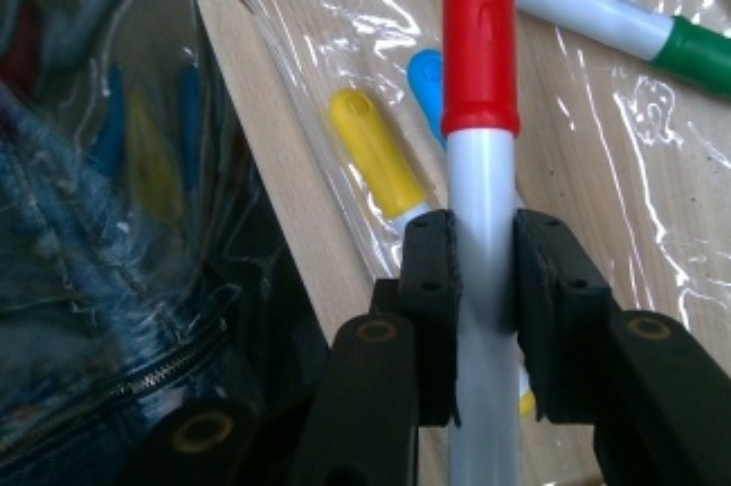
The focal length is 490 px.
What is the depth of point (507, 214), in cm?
10.7
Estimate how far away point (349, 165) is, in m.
0.182
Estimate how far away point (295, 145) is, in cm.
18.3
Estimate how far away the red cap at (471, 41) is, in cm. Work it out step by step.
Physical size ≈ 1.6 cm
Edge pixels: (444, 41), (513, 41)
Size in pixels = 513 - 444 = 69 px
Distance from the camera = focal length · physical size / size in pixels = 490 · 1.6 / 69 = 11.4 cm
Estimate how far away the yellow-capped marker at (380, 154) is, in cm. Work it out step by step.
Physical size ≈ 1.6 cm
Edge pixels: (357, 168), (396, 146)
Size in pixels = √((396 - 357)² + (168 - 146)²) = 45 px
Distance from the camera = focal length · physical size / size in pixels = 490 · 1.6 / 45 = 17.4 cm
